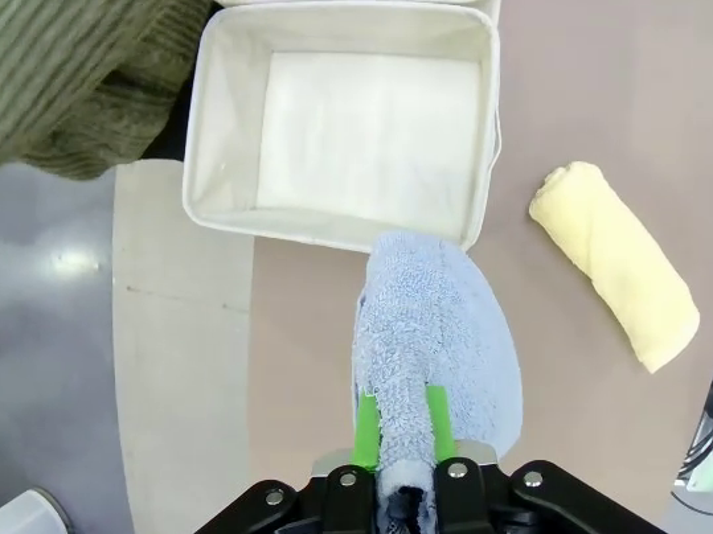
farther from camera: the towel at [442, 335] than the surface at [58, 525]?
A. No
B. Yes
A
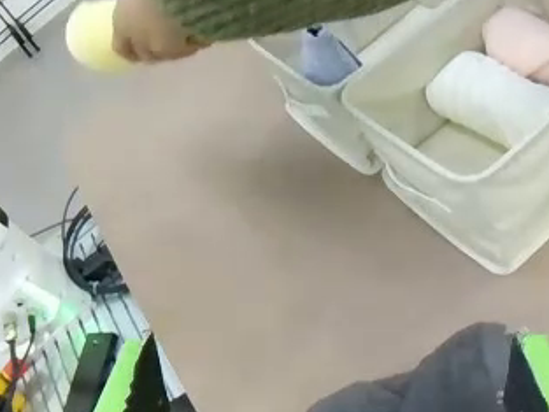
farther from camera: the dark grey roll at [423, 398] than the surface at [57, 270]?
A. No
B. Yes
A
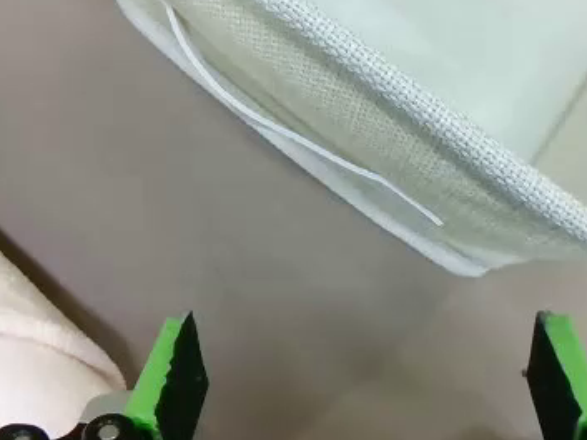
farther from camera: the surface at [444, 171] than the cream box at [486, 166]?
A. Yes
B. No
A
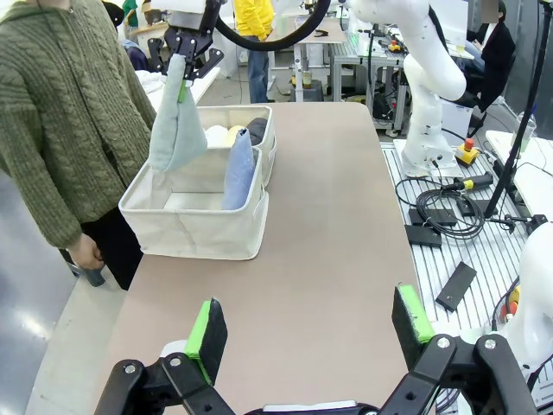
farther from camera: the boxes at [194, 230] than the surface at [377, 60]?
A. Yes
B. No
B
